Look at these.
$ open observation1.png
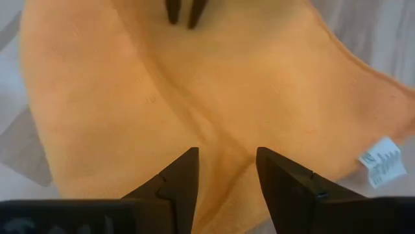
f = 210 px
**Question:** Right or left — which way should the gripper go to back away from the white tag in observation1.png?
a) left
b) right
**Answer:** a) left

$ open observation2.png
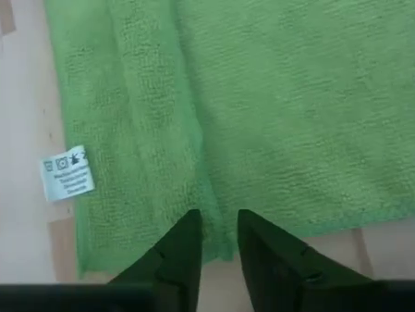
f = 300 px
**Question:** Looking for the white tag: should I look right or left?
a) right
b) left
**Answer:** b) left

